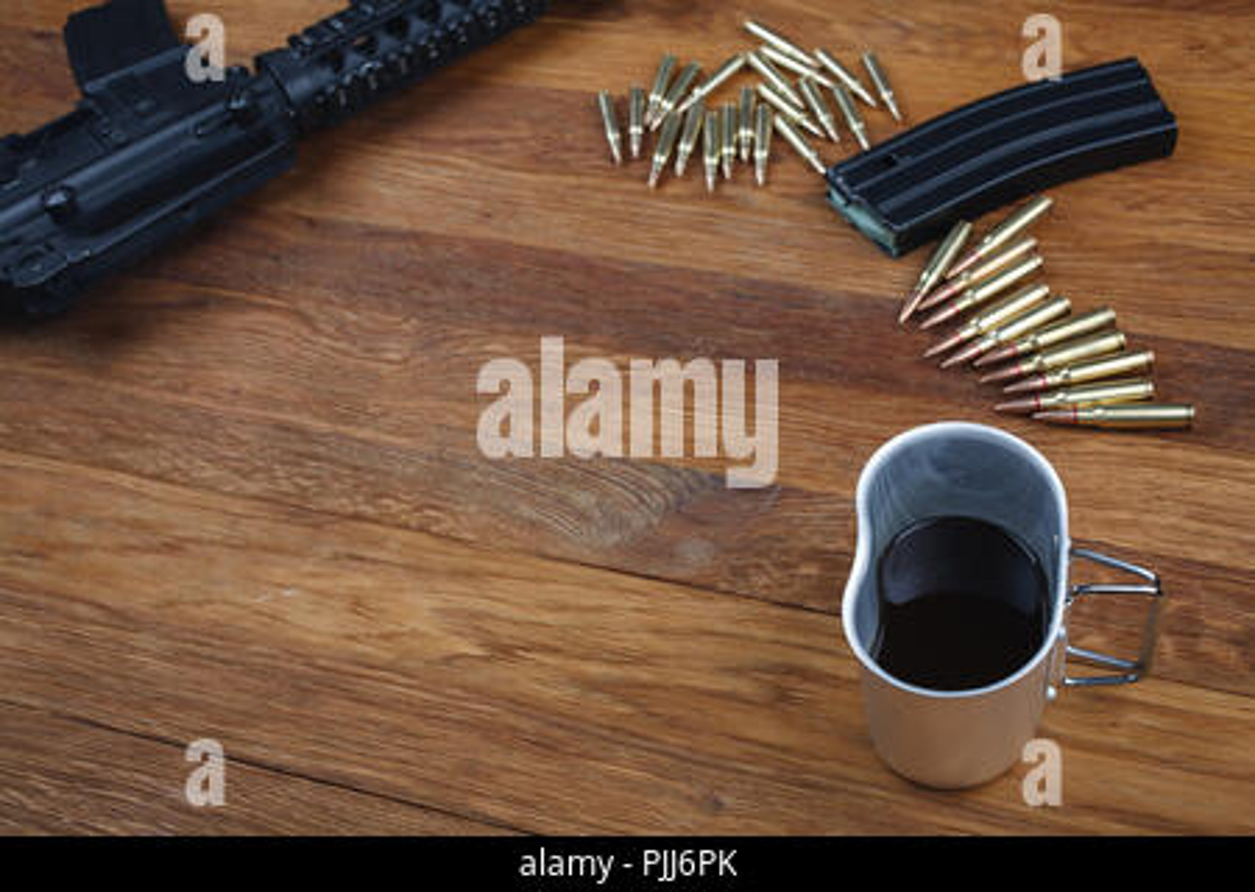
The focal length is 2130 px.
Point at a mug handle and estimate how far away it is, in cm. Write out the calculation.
Location: (1147, 631)
Opposite edges: (1108, 684), (1125, 561)
Apparent span = √((1125 − 1108)² + (684 − 561)²) = 124 px
Real span ≈ 5.1 cm
Depth = focal length × real span / apparent span = 2130 × 5.1 / 124 = 87.6 cm
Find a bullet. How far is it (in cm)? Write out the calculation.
Location: (1125, 416)
Opposite edges: (1033, 416), (1192, 416)
Apparent span = 1192 − 1033 = 159 px
Real span ≈ 7.1 cm
Depth = focal length × real span / apparent span = 2130 × 7.1 / 159 = 95.1 cm
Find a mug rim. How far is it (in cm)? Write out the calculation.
Location: (865, 550)
Opposite edges: (944, 698), (963, 422)
Apparent span = √((963 − 944)² + (698 − 422)²) = 277 px
Real span ≈ 10.4 cm
Depth = focal length × real span / apparent span = 2130 × 10.4 / 277 = 80.0 cm
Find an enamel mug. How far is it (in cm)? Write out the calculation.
Location: (1036, 522)
Opposite edges: (971, 425), (977, 781)
Apparent span = √((977 − 971)² + (781 − 425)²) = 356 px
Real span ≈ 13.7 cm
Depth = focal length × real span / apparent span = 2130 × 13.7 / 356 = 82.0 cm
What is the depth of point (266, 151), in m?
1.103
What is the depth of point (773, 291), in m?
1.040
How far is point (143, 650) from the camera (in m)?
0.935
